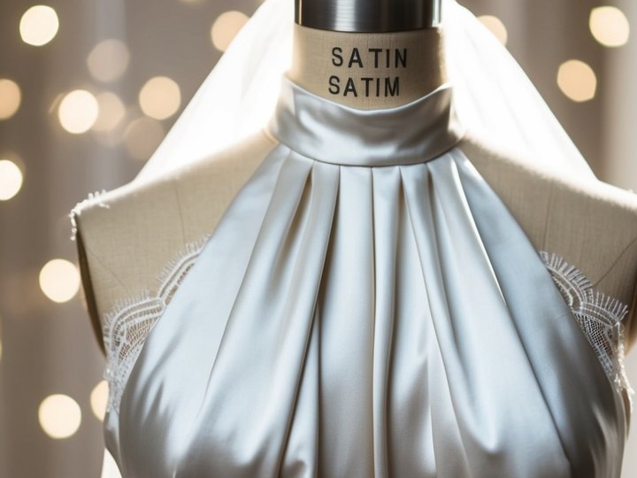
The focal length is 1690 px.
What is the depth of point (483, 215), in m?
1.152
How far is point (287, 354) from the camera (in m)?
1.080
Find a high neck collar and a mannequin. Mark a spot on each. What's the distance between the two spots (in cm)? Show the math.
High neck collar: at (364, 127), depth ≈ 112.7 cm
Mannequin: at (364, 74), depth ≈ 112.5 cm
Offset across the image ≈ 3.5 cm
Depth offset = 112.7 − 112.5 = 0.2 cm
Distance = √(offset across the image² + depth offset²) = √(3.5² + 0.2²) = 3.5 cm
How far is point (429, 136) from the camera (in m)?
1.145
